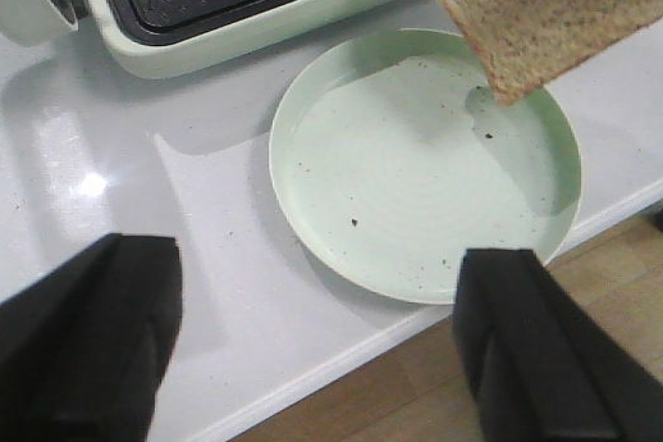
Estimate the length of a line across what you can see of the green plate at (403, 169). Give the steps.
Actual size ≈ 18.2 cm
Opposite edges: (291, 86), (553, 253)
Size in pixels = √((553 - 291)² + (253 - 86)²) = 311 px
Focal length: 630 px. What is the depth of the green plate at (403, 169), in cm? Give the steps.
Depth = focal length × actual size / size in pixels = 630 × 18.2 / 311 = 36.9 cm
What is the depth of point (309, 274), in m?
0.35
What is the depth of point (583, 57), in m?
0.31
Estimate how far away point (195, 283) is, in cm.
35.2
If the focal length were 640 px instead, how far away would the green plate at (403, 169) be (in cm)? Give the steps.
Depth = focal length × actual size / size in pixels = 640 × 18.2 / 311 = 37.5 cm
